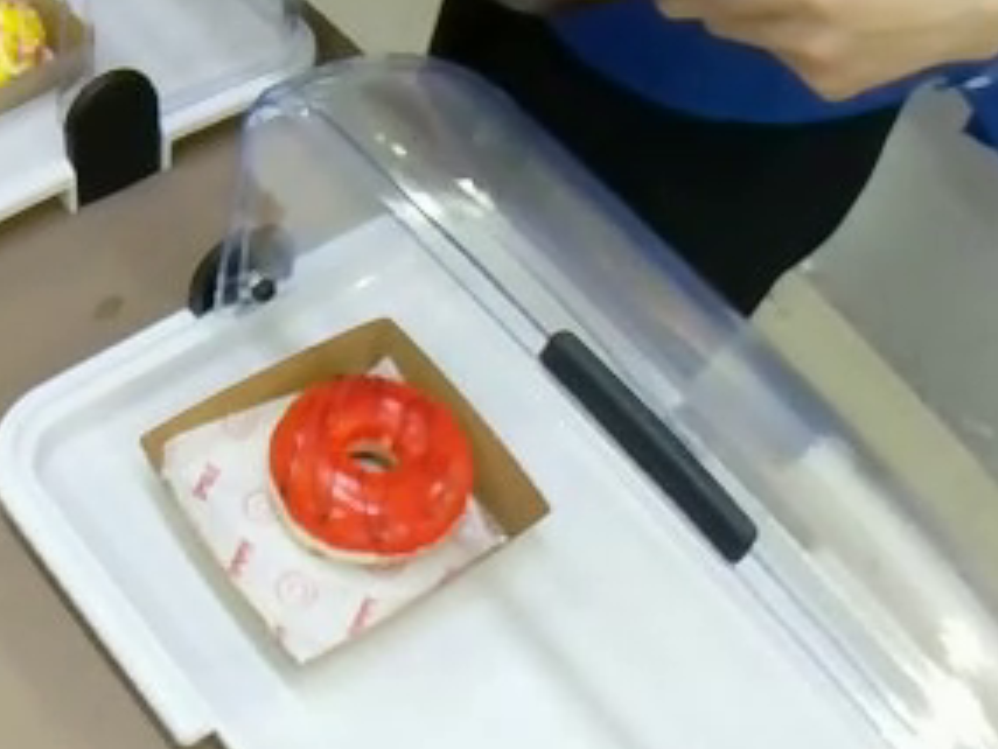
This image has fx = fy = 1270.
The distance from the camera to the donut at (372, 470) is 22in.
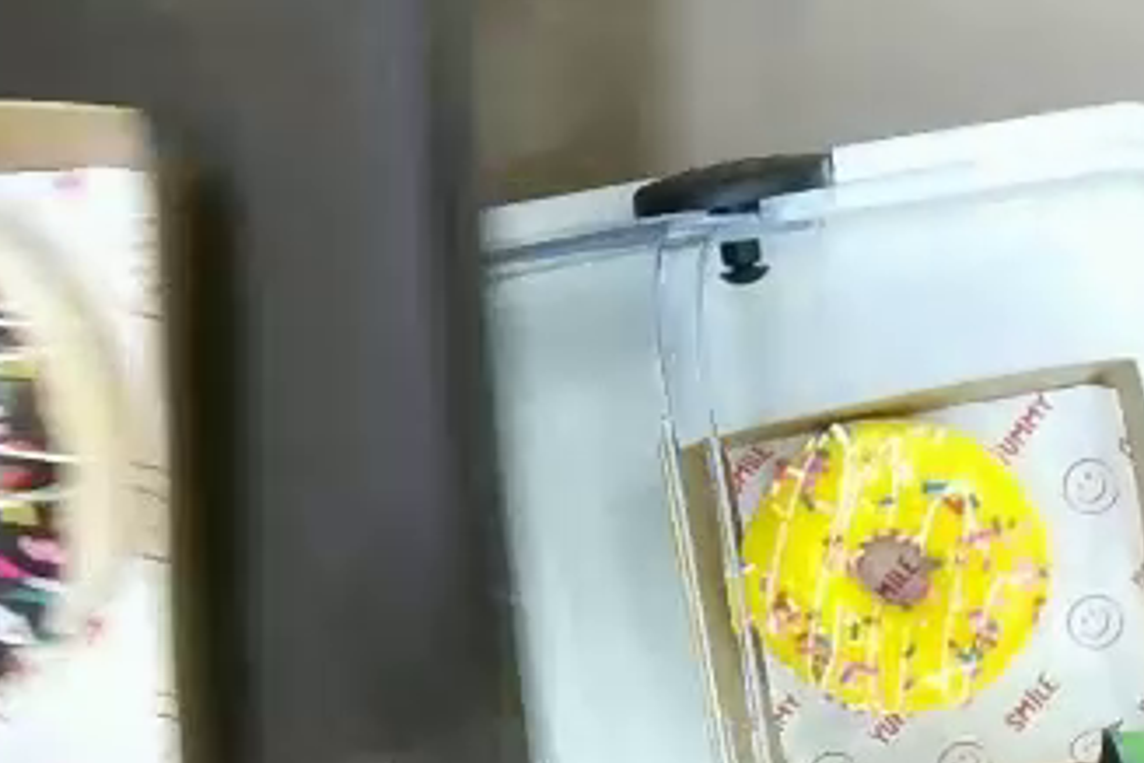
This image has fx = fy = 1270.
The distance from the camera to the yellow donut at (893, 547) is 15in.
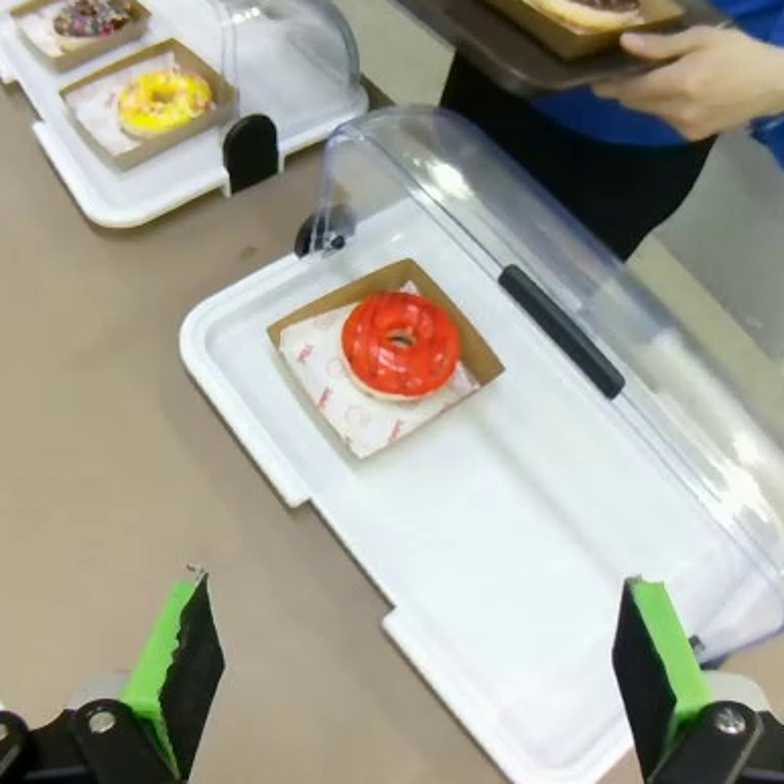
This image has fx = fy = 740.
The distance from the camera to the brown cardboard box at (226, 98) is 25in.
